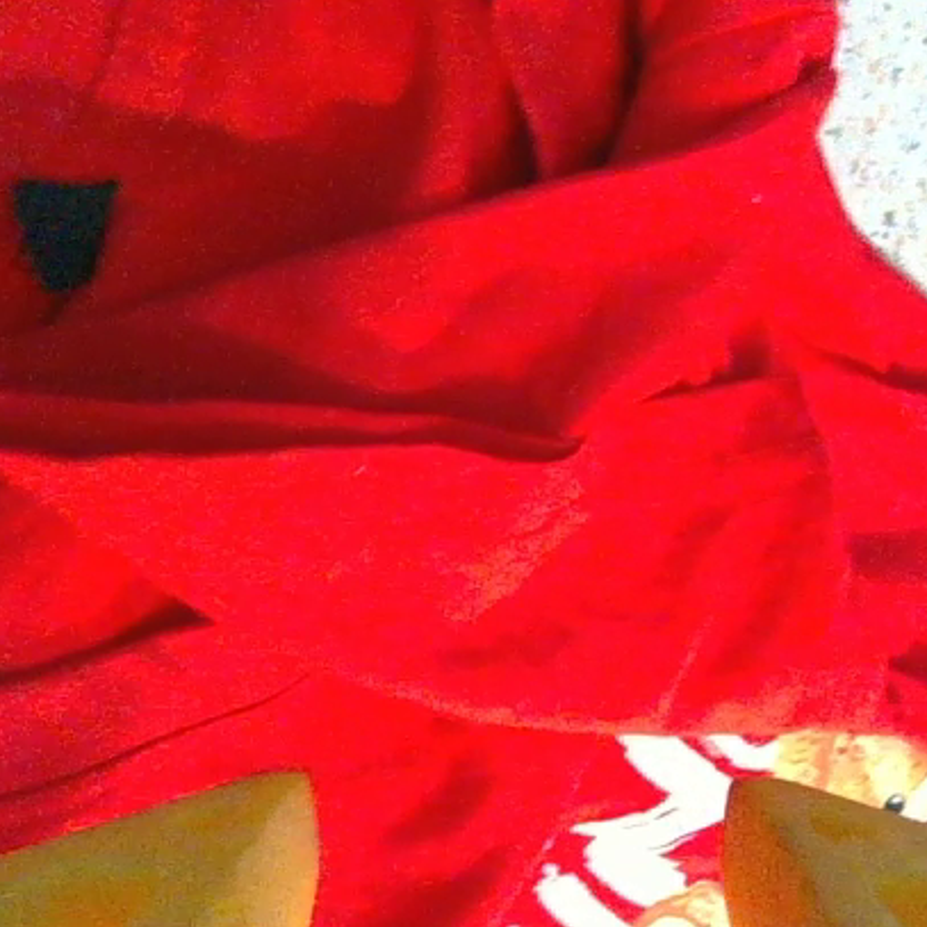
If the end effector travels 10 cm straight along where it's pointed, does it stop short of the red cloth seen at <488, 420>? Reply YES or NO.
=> NO
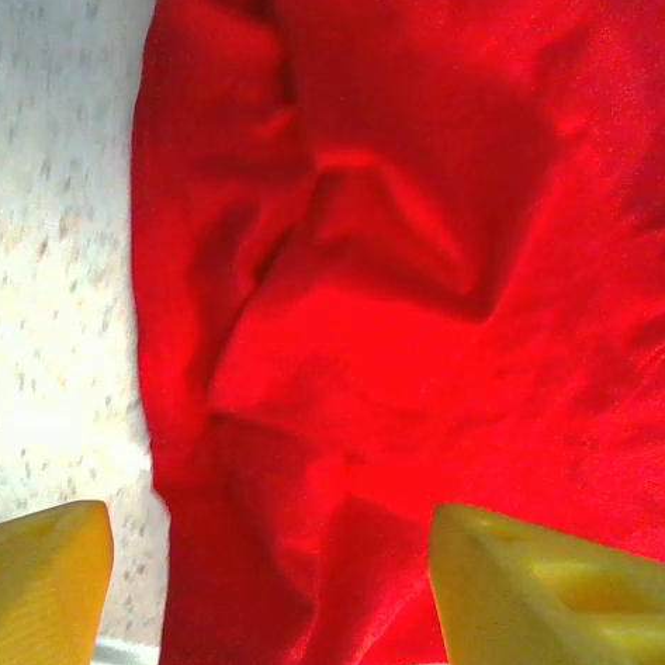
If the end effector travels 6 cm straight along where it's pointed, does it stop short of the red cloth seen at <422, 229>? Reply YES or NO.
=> YES
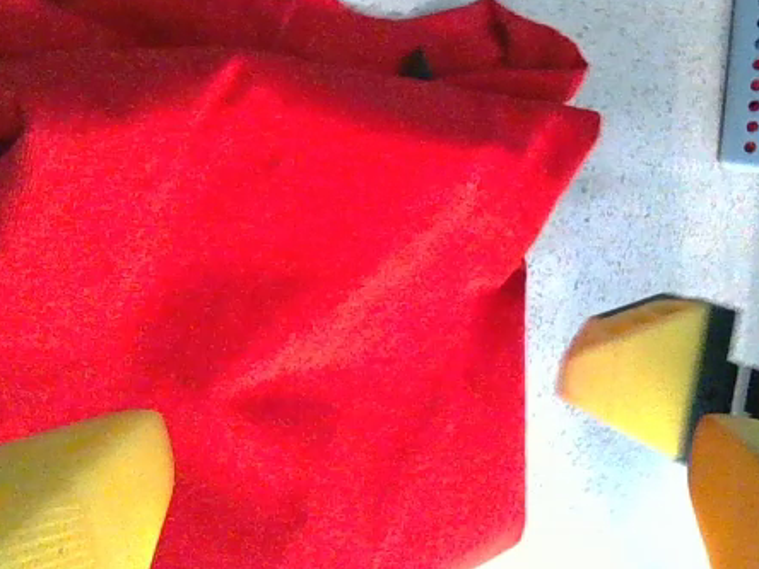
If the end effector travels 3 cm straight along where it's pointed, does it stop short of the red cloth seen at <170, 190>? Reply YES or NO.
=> YES
